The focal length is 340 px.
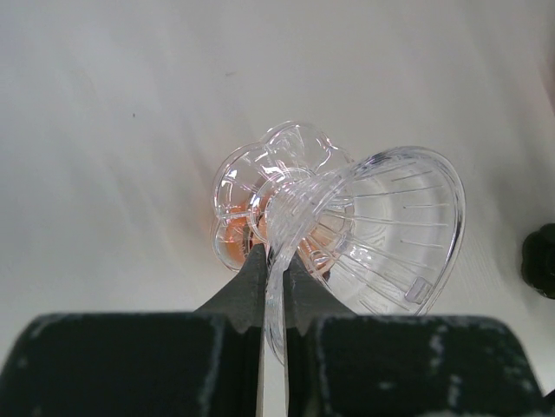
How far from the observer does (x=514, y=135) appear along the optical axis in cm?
43.2

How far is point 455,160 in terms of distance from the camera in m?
0.413

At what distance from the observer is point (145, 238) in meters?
0.335

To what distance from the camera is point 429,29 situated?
0.407 meters

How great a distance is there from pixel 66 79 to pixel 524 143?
53.5 cm

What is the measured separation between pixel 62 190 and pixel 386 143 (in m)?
0.344

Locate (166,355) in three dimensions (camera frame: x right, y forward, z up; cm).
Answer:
(-1.1, 3.2, -1.4)

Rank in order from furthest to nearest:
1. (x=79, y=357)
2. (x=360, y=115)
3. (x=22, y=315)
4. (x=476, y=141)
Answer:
1. (x=476, y=141)
2. (x=360, y=115)
3. (x=22, y=315)
4. (x=79, y=357)

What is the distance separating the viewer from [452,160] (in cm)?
41.1

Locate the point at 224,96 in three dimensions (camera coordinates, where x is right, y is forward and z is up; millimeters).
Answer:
(-59, 353, 119)

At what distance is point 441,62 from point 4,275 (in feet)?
1.707

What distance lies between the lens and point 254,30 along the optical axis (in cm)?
36.1

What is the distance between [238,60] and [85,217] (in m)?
0.222

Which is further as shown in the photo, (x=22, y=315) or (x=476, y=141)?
(x=476, y=141)

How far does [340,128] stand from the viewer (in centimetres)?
38.1

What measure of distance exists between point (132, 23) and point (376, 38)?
266mm

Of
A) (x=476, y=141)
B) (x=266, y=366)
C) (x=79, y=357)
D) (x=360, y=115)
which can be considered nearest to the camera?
(x=79, y=357)

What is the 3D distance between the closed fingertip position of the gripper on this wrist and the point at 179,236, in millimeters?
217

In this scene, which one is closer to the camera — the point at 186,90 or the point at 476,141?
the point at 186,90

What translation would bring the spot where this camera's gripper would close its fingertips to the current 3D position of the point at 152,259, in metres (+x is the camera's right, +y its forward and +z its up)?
(-0.126, 0.187, -0.030)

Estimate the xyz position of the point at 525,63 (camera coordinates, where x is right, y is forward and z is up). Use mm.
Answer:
(318, 437, 192)

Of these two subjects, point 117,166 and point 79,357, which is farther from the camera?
point 117,166

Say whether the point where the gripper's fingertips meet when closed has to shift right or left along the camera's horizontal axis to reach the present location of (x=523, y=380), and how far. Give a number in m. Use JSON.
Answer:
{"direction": "right", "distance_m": 0.025}

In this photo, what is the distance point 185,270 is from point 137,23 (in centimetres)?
25.1

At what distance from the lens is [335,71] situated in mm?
380

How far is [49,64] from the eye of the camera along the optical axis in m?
0.318

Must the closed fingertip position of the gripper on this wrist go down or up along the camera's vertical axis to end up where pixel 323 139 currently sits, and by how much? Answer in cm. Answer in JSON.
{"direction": "up", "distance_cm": 9.7}
